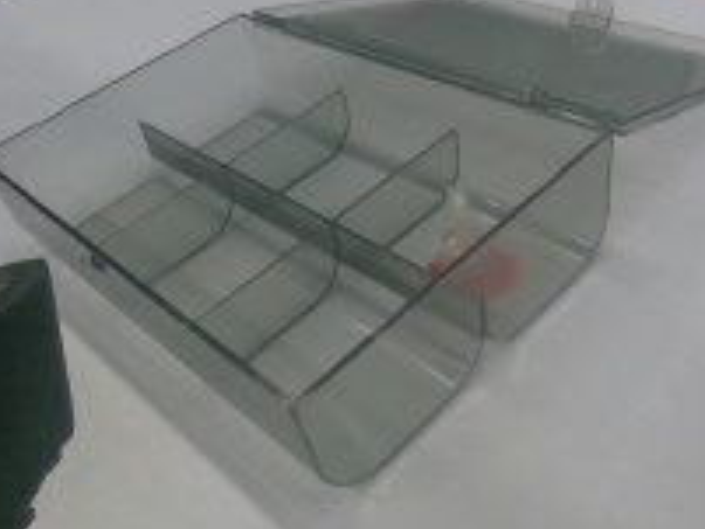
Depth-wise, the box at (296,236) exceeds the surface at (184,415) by 39 mm.
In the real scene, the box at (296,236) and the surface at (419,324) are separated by 93 mm, point to point.
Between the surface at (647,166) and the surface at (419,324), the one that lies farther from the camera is the surface at (647,166).
